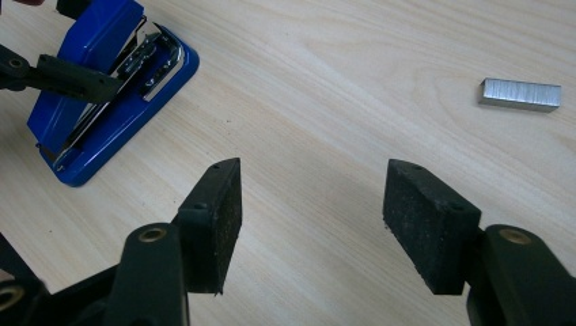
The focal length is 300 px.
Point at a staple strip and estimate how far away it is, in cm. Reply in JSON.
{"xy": [519, 95], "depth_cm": 15.9}
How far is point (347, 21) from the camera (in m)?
0.201
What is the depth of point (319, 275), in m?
0.166
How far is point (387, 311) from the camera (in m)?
0.155
